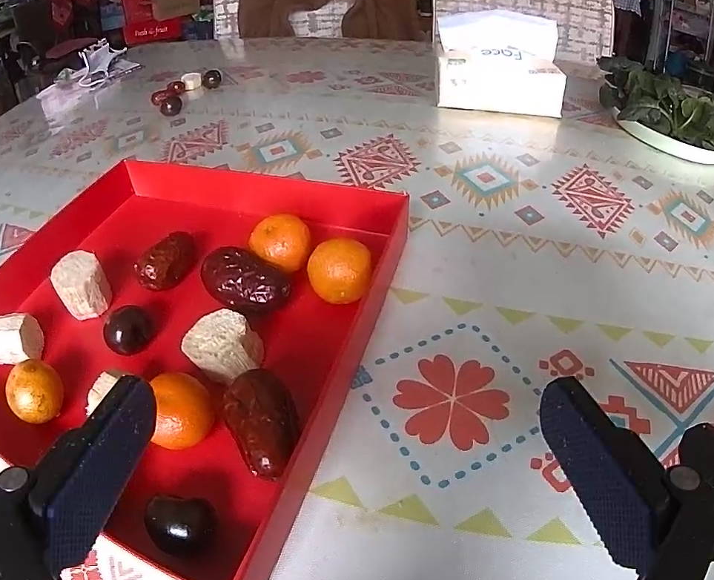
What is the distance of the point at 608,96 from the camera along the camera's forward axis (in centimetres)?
43.4

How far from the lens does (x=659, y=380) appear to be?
0.667 feet

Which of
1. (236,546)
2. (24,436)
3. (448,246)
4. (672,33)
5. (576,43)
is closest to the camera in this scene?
(236,546)

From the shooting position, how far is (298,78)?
54.1 centimetres

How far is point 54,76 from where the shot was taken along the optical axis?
8.154 feet

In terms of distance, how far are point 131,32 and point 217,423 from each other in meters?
2.925

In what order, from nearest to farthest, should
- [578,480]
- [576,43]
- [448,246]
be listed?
[578,480], [448,246], [576,43]

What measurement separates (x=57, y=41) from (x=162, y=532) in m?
3.770

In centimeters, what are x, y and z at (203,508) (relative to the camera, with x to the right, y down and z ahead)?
(-5.6, 8.3, 15.0)

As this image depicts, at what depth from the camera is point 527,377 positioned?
0.703ft

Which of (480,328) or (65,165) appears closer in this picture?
(480,328)

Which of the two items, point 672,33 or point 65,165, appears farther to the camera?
point 672,33

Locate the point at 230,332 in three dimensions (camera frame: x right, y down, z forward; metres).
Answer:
(-0.058, 0.020, 0.207)

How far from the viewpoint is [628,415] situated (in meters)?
0.192

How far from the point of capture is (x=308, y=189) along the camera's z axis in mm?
285

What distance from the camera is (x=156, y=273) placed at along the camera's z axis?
0.247 m

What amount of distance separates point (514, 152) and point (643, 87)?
213 millimetres

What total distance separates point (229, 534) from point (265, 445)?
0.042 m

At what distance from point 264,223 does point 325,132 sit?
0.196 metres

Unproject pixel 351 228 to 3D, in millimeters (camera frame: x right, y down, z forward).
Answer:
(-4, -40, 295)

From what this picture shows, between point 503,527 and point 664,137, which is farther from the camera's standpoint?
point 664,137

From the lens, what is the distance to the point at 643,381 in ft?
0.673

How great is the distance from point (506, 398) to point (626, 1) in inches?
116.99
